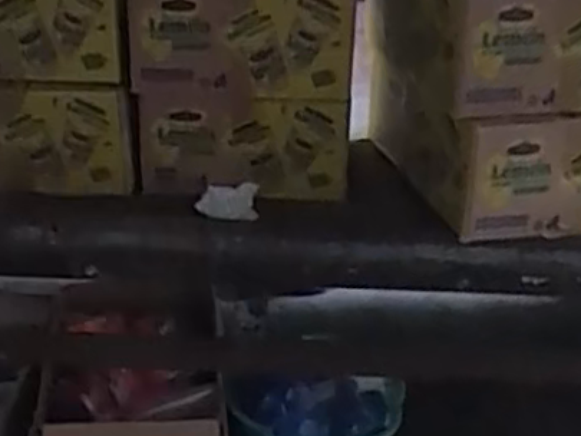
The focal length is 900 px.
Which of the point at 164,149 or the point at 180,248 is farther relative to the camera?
the point at 164,149

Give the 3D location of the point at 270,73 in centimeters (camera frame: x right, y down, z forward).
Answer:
(-2.2, -16.1, 100.2)

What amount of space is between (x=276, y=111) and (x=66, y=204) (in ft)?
0.845

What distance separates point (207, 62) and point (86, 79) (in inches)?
5.35

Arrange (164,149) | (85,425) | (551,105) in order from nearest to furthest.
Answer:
(551,105) → (164,149) → (85,425)

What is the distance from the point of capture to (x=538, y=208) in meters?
0.954

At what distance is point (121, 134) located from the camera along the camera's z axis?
3.373ft

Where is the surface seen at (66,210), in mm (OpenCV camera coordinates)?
(-246, -9, 989)

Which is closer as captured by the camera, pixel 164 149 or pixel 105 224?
pixel 105 224

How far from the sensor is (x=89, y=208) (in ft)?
3.266

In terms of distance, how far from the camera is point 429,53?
981mm

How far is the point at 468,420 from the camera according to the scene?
1.246 m

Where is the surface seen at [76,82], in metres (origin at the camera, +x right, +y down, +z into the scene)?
(-0.238, -0.151, 0.996)

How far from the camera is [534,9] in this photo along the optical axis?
2.942ft

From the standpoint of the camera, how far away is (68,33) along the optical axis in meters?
0.957

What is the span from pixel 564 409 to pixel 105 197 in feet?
2.192

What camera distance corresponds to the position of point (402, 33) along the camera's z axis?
1.005m

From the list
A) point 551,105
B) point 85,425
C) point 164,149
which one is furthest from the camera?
point 85,425

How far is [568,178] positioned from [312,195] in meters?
0.297

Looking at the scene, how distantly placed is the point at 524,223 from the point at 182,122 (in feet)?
1.292

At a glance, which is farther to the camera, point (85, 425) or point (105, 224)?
point (85, 425)

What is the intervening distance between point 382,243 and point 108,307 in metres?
0.602

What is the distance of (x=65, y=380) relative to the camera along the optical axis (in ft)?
4.279
